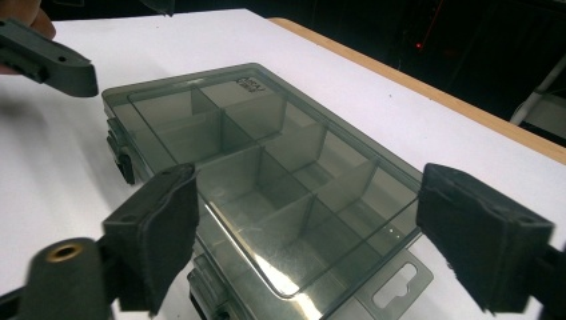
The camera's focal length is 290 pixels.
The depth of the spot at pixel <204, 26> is 0.466 metres.
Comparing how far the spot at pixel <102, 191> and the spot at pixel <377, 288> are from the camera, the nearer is the spot at pixel <377, 288>.
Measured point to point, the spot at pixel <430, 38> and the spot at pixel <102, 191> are 2.024 metres apart.
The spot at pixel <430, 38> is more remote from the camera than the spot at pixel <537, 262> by 1.698 metres.
